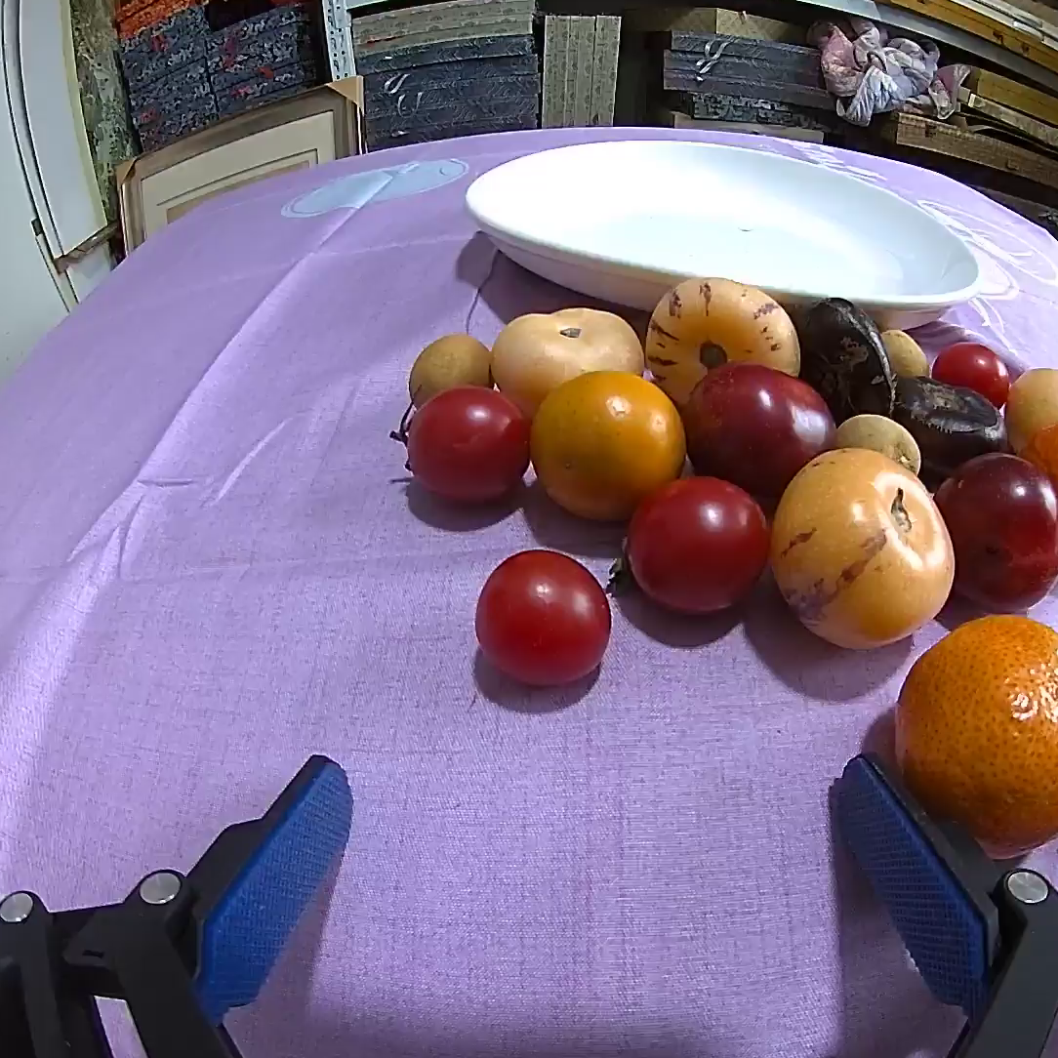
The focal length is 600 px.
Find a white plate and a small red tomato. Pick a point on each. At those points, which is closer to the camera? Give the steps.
White plate: at (612, 223), depth ≈ 28.0 cm
Small red tomato: at (699, 536), depth ≈ 12.1 cm
Depths: 12.1 < 28.0
Closer: small red tomato
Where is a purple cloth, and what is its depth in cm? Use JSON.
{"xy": [595, 954], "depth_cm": 9.6}
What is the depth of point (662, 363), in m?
0.170
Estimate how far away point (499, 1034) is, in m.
0.086
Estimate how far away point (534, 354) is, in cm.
16.0
